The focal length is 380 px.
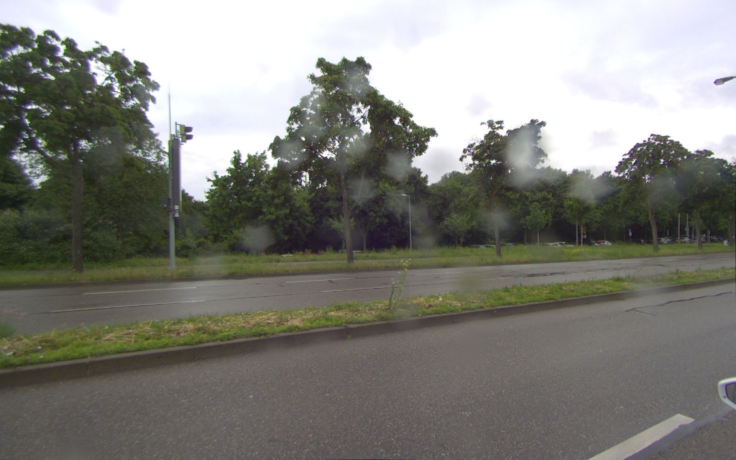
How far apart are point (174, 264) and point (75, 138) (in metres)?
6.12

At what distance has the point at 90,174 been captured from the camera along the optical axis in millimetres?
17353

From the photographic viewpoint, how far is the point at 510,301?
7411 millimetres

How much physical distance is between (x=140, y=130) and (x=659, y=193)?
1893 inches

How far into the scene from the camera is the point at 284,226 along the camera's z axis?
4064 centimetres

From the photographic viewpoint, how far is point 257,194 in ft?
116

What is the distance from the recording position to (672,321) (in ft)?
21.5

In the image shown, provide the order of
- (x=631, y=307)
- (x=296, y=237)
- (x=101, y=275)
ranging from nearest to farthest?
(x=631, y=307), (x=101, y=275), (x=296, y=237)

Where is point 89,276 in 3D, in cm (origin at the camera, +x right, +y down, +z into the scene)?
(-1034, 156, 1389)

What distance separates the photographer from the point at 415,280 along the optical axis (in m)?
12.5

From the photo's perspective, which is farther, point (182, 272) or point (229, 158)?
point (229, 158)

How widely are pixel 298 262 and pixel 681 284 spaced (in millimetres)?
15876

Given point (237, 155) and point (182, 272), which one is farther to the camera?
point (237, 155)

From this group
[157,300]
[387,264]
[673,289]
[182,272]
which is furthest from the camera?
[387,264]

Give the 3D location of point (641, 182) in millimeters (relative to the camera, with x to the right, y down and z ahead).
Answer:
(28802, -5143, 40175)

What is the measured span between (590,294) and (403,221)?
3747cm

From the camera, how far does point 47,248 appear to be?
18647 mm

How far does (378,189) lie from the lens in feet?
133

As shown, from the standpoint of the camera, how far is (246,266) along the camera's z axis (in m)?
17.0

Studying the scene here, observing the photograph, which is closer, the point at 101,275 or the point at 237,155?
the point at 101,275

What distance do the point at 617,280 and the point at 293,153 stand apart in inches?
677

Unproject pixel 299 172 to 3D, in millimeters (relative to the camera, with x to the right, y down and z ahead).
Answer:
(-3877, -3116, 20380)

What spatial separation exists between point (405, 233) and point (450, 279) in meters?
35.9
